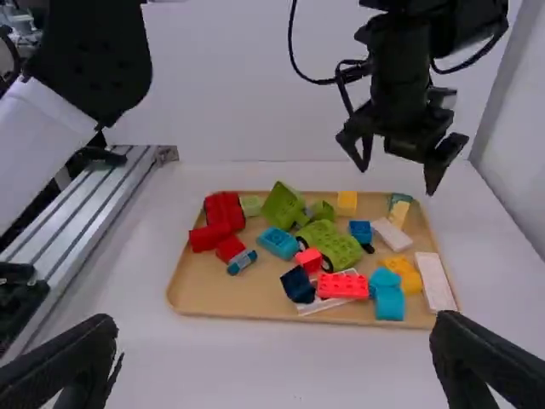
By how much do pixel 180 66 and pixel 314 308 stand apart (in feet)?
1.647

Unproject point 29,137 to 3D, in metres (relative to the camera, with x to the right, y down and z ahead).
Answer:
(-0.171, -0.050, 0.231)

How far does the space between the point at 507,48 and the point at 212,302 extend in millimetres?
652

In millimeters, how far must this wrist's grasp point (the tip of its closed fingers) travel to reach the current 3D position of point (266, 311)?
347

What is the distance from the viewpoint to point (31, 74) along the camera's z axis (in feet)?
0.672

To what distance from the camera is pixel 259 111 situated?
67.2 centimetres

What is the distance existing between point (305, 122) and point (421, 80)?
0.364 m

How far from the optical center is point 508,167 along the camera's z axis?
59.9cm

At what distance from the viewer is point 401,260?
462 millimetres

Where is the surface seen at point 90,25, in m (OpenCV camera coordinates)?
(-0.108, -0.108, 0.195)

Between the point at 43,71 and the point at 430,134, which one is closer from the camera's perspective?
the point at 43,71

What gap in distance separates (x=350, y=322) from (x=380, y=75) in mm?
282

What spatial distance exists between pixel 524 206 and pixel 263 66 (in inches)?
20.30

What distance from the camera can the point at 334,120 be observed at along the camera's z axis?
671 millimetres

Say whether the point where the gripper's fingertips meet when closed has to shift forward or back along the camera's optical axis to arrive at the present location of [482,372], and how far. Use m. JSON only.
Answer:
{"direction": "back", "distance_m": 0.022}

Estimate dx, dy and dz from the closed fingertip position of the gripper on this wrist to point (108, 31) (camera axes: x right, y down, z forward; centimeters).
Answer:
(-10.0, -14.2, 10.5)

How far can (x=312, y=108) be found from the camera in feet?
2.164

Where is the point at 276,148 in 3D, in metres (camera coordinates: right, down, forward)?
(0.006, -0.129, 0.720)

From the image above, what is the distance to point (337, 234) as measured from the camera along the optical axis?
0.504 meters

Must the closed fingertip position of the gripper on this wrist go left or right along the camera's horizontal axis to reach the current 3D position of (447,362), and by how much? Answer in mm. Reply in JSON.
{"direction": "right", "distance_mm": 45}

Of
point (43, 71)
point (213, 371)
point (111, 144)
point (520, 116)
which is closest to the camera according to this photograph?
point (43, 71)

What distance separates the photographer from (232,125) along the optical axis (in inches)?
27.41

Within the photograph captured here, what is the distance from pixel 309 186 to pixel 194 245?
0.260 m

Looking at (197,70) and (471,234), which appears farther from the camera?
(197,70)

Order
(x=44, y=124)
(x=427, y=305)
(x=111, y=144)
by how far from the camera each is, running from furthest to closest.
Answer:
(x=111, y=144) > (x=427, y=305) > (x=44, y=124)

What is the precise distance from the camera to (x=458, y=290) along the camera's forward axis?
0.444 m

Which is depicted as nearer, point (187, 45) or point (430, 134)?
point (430, 134)
